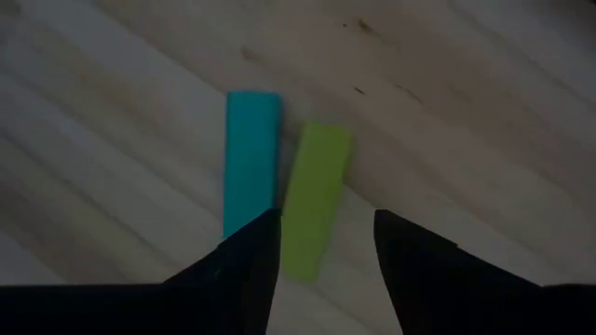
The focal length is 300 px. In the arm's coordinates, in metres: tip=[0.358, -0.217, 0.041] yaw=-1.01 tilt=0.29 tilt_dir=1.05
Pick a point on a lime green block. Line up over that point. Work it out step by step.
Lime green block: pixel (313, 196)
Going straight down, the gripper lands at: (333, 198)
Gap right in the image ~ -0.010 m
Gap up in the image ~ 0.001 m
Image right, in the arm's axes = (cos(yaw), sin(yaw)) = (cos(-1.01), sin(-1.01)) = (0.532, -0.847)
Image up, in the arm's axes = (-sin(yaw), cos(yaw)) = (0.847, 0.532)
Move = gap right * image right + gap up * image up = -0.010 * (0.532, -0.847) + 0.001 * (0.847, 0.532) = (-0.004, 0.009) m
Target = tip + move = (0.358, -0.217) + (-0.004, 0.009) = (0.354, -0.208) m
Length of the move = sqrt((-0.004)**2 + 0.009**2) = 0.010 m
Lined up to begin with (within 0.02 m)? 0.010 < 0.02, so yes
